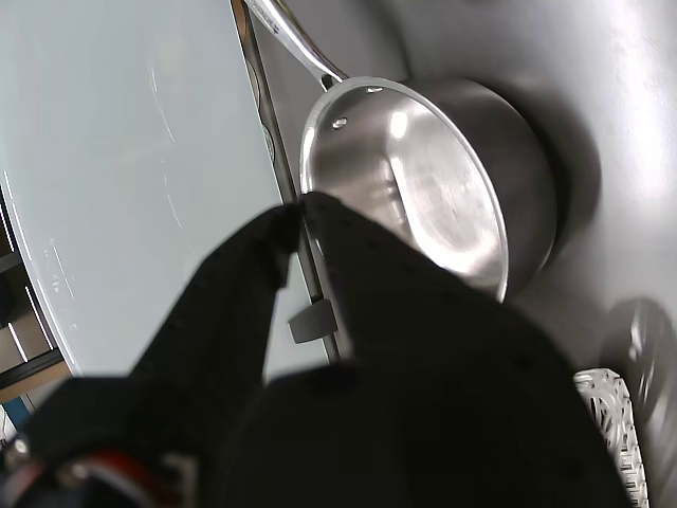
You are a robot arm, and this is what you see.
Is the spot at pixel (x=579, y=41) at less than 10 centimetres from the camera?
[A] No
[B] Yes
A
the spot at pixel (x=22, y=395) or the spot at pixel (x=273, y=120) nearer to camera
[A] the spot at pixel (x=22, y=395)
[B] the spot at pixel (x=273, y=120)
B
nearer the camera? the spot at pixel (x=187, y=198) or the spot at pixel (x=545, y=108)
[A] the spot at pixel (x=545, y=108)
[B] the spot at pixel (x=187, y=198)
A
